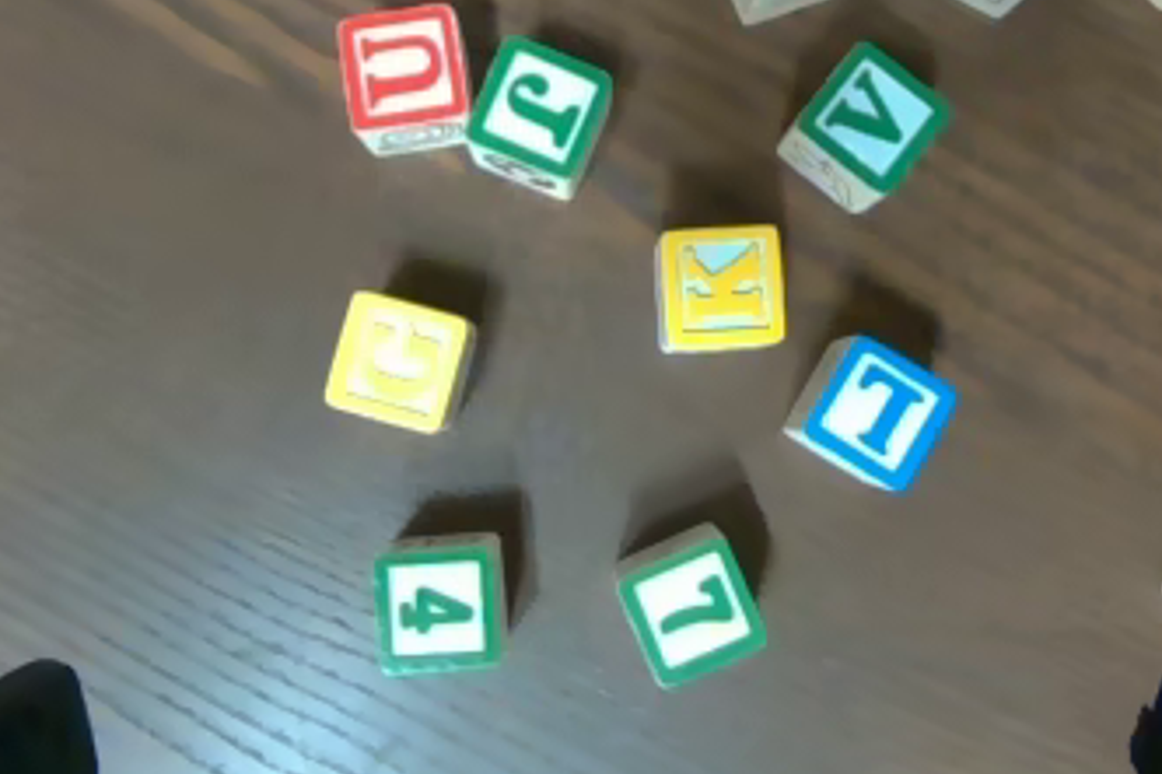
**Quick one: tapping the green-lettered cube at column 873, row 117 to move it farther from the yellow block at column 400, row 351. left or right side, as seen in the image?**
left

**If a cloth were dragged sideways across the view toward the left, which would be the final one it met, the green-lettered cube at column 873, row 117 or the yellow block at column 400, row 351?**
the yellow block

